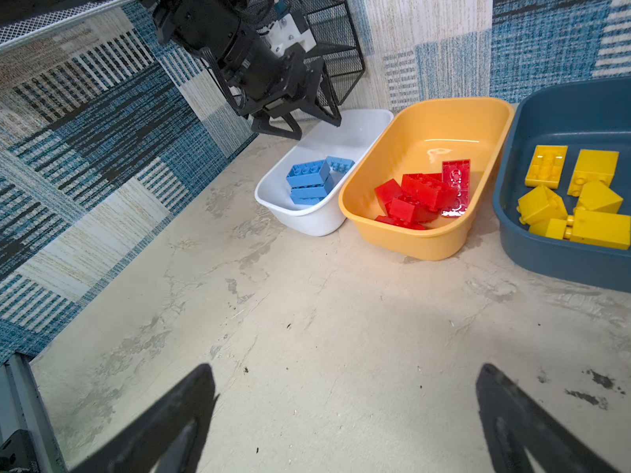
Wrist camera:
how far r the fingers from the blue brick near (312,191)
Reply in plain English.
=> The blue brick near (312,191) is located 13.8 in from the end effector's fingertips.
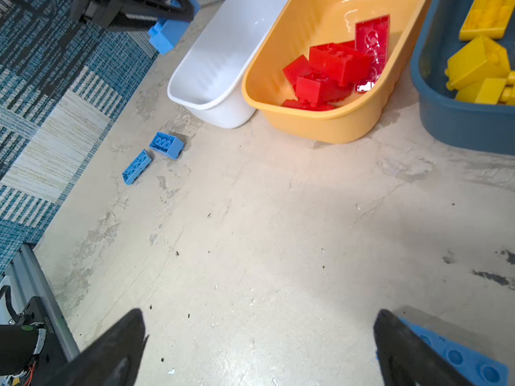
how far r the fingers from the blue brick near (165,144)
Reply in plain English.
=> The blue brick near (165,144) is located 14.7 in from the end effector's fingertips.
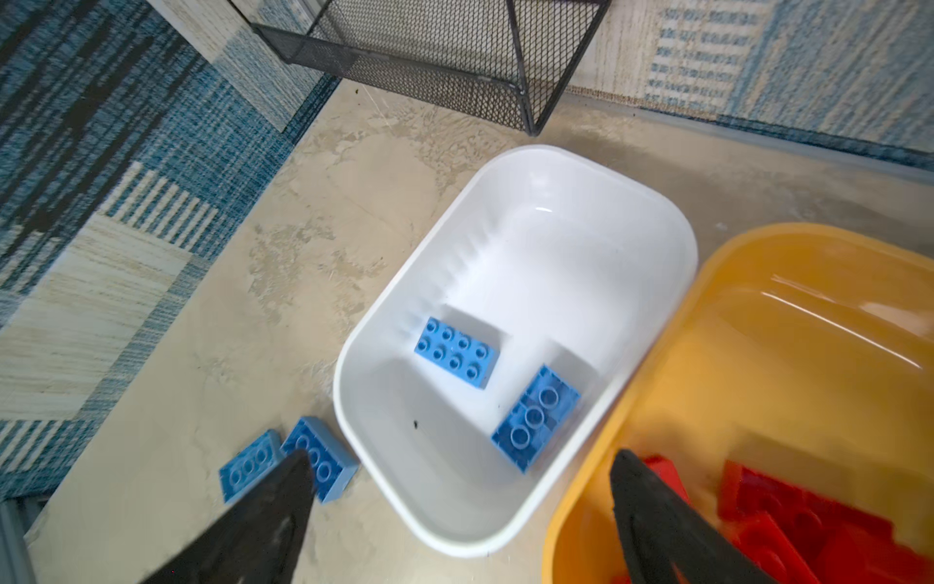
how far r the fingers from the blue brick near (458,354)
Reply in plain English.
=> The blue brick near (458,354) is located 6.6 in from the end effector's fingertips.
